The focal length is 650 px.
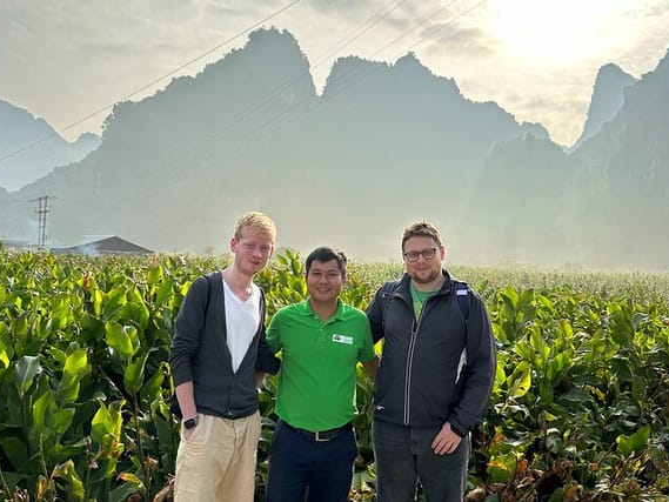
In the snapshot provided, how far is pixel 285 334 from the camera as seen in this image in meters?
2.74

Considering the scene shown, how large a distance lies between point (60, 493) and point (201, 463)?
2.39 feet

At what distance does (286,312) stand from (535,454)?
50.4 inches

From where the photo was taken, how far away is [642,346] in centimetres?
399

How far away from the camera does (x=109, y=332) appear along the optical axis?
2.85 meters

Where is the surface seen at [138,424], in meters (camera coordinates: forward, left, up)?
(2.71, 0.83, -0.73)

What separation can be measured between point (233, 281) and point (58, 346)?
1.21m

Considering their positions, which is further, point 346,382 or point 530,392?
point 530,392

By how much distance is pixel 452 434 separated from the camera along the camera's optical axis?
2612 mm

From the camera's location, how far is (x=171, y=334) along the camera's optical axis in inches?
137

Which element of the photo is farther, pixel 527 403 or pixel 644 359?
pixel 644 359

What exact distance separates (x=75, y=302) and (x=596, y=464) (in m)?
2.89

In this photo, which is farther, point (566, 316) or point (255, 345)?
point (566, 316)

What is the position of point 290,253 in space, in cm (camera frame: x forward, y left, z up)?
(566, 38, -2)

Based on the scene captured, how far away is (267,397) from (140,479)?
2.33 feet

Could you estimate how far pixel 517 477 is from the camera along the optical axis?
9.27 feet

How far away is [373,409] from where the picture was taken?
9.23ft

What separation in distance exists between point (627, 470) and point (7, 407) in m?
2.68

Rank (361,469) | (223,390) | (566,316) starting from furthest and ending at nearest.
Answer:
(566,316)
(361,469)
(223,390)

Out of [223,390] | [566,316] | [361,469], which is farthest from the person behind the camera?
[566,316]

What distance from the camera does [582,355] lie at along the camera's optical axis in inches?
139

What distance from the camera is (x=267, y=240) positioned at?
2.60 meters

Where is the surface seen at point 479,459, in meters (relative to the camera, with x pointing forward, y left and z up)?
(3.17, -0.71, -1.02)
